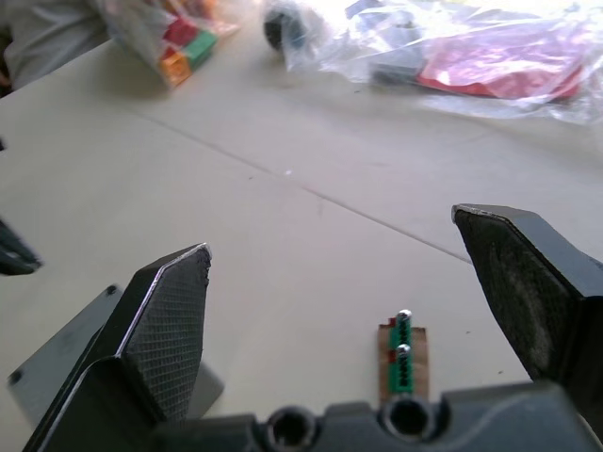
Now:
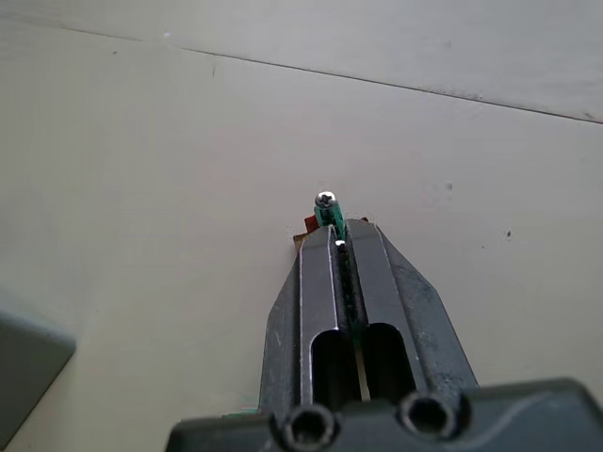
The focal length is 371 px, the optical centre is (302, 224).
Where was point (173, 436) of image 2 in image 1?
on the gripper
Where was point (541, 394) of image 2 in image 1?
on the gripper
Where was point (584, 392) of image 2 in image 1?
on the gripper
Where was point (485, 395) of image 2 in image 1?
on the gripper
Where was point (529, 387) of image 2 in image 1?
on the gripper
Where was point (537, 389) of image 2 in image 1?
on the gripper
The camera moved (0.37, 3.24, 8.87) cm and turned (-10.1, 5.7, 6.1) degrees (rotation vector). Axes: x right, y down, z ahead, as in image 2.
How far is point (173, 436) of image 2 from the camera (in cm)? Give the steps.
Same point in image 1: it moves with the camera, so can't triangulate
Depth ~ 4.9 cm
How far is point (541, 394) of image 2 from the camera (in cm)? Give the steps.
Same point in image 1: it moves with the camera, so can't triangulate
Depth ~ 4.5 cm
